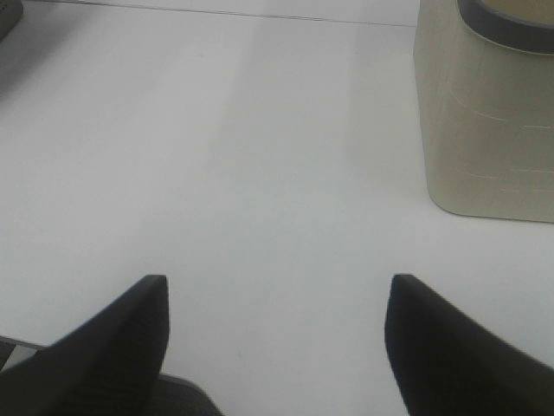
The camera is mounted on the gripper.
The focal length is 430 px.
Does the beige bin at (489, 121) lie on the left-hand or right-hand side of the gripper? Compared with the jaws, the beige bin at (489, 121) is off to the right.
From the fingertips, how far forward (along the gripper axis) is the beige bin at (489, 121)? Along the gripper's pointing direction, the beige bin at (489, 121) lies ahead of the fingertips by 223 mm.
